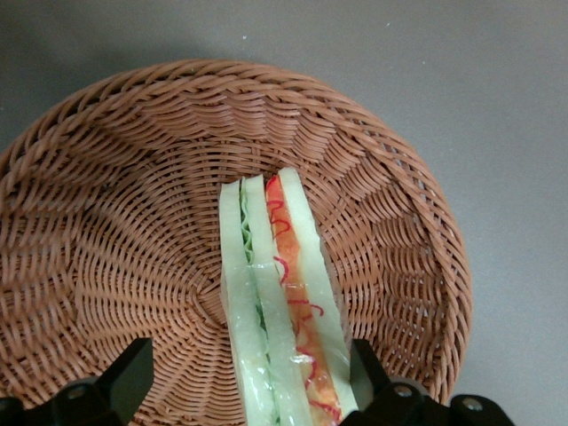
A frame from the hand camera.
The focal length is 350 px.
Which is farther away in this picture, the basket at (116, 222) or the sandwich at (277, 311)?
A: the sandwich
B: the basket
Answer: B
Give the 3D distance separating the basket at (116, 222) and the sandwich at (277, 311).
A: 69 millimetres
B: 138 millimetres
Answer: B
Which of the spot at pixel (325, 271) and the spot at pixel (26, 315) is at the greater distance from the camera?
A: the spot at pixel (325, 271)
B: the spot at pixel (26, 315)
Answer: B
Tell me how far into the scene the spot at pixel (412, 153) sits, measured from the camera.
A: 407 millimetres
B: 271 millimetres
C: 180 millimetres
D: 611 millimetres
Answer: C
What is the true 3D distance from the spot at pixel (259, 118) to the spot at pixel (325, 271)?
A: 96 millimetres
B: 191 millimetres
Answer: A
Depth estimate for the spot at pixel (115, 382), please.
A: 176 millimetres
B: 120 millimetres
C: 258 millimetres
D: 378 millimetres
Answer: B
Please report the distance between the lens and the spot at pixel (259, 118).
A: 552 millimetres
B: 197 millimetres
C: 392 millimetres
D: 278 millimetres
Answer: B
